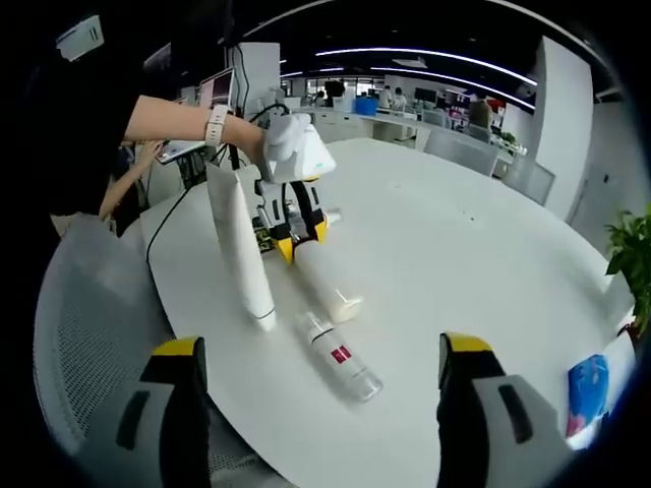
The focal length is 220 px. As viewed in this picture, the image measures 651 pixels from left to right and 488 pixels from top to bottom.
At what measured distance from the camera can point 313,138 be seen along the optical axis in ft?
0.677

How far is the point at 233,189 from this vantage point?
0.397ft

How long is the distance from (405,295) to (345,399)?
0.159 meters

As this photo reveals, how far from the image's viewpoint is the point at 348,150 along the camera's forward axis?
0.834 metres

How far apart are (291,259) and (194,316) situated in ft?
0.536

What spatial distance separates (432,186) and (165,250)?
70.9 centimetres

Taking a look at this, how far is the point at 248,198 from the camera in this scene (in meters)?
0.490

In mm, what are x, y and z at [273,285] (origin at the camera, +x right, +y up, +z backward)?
(-69, -58, -286)

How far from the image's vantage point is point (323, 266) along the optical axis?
0.265m

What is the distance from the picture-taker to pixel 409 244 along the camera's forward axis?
0.357 metres

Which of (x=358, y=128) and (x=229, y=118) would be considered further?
(x=358, y=128)

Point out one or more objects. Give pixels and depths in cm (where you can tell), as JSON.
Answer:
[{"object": "potted plant", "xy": [631, 255]}, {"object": "white tube", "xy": [241, 244], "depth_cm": 14.9}, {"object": "red label", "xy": [342, 359], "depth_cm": 17.7}, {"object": "grey mesh chair", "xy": [93, 337]}, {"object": "blue packet", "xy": [587, 391]}]

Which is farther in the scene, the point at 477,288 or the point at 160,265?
the point at 160,265

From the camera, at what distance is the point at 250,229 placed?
0.147 meters

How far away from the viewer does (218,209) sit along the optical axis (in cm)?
14.8

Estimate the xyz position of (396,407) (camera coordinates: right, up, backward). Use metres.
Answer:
(0.072, -0.163, -0.157)

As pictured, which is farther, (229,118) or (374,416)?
(229,118)

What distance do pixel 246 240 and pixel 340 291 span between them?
0.128m
